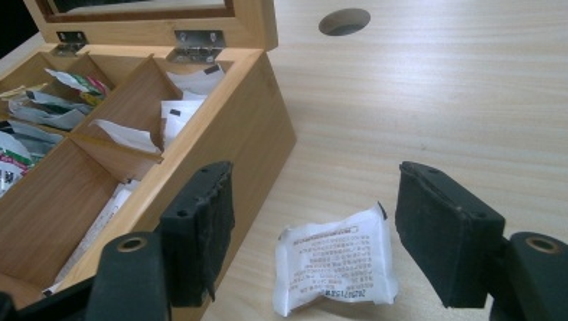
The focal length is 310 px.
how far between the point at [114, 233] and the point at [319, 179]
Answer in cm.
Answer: 12.0 centimeters.
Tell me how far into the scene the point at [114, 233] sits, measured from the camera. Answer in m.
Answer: 0.115 meters.
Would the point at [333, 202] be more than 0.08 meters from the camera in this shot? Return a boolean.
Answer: True
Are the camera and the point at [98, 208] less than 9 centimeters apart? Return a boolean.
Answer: False
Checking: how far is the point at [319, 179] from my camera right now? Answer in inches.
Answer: 7.8 inches.
